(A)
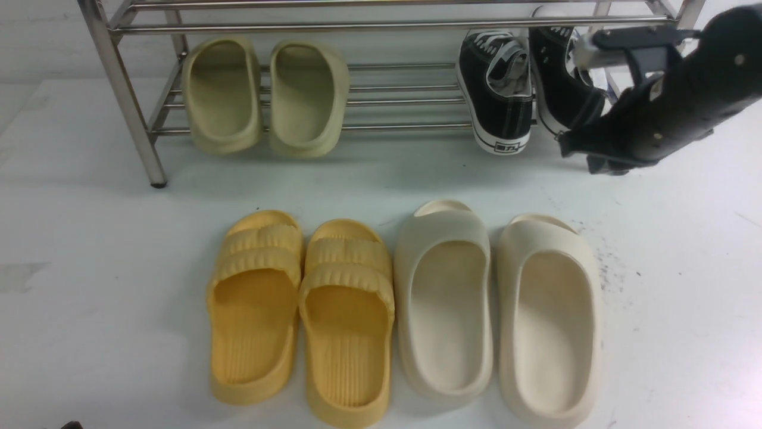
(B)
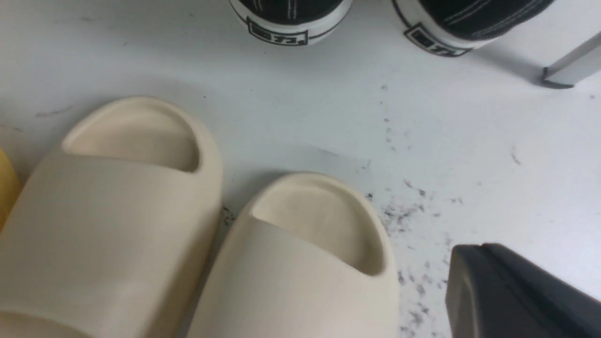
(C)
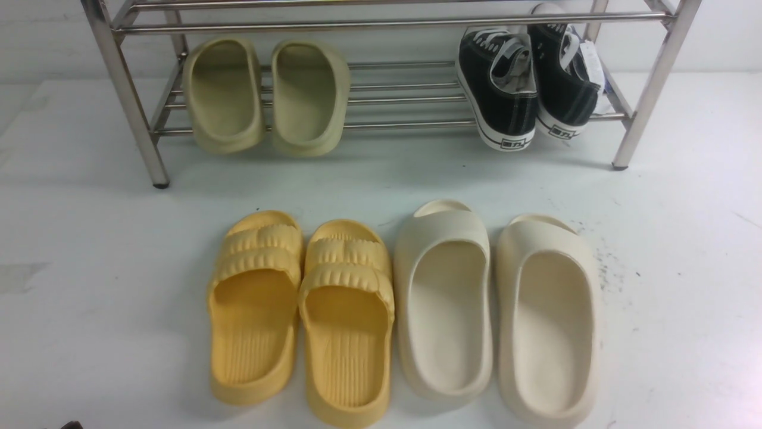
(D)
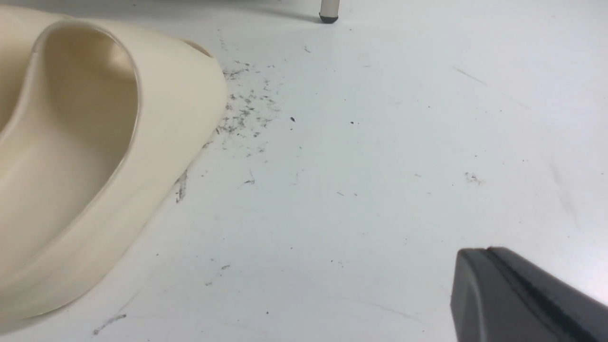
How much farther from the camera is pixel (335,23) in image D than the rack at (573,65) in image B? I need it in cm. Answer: 22.6 cm
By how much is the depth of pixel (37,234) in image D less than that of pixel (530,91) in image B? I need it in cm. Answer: 5.6 cm
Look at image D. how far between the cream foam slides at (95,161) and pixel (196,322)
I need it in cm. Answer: 12.6 cm
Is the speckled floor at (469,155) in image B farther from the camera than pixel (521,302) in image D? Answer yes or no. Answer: Yes
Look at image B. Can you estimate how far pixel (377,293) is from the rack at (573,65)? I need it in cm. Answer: 18.6 cm
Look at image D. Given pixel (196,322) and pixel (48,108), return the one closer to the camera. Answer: Pixel (196,322)
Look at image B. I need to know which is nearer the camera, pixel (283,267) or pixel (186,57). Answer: Pixel (283,267)
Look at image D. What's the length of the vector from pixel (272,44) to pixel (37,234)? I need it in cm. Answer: 29.3 cm
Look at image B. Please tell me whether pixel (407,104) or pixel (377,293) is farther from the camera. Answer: Pixel (407,104)
